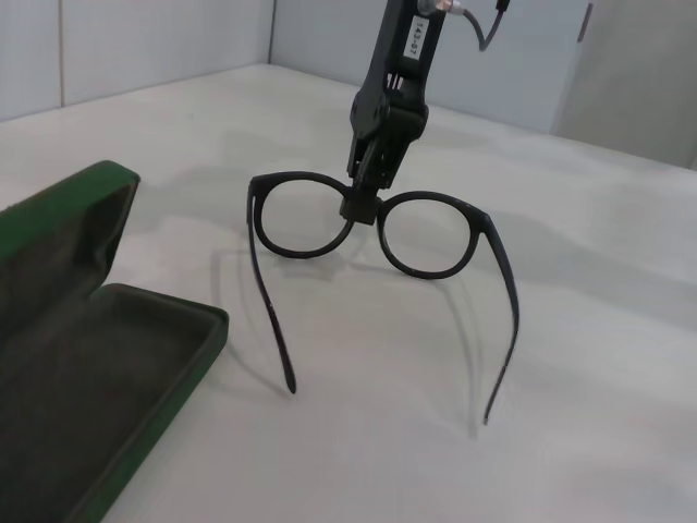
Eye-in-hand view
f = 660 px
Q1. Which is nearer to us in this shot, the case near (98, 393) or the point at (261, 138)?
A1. The case near (98, 393).

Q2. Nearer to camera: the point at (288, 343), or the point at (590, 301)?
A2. The point at (288, 343).

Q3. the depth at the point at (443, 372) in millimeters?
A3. Approx. 331 millimetres.

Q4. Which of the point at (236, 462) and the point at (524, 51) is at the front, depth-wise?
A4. The point at (236, 462).

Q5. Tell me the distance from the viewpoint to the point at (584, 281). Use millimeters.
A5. Approx. 454 millimetres.

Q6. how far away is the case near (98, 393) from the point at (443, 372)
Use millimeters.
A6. Approx. 162 millimetres.

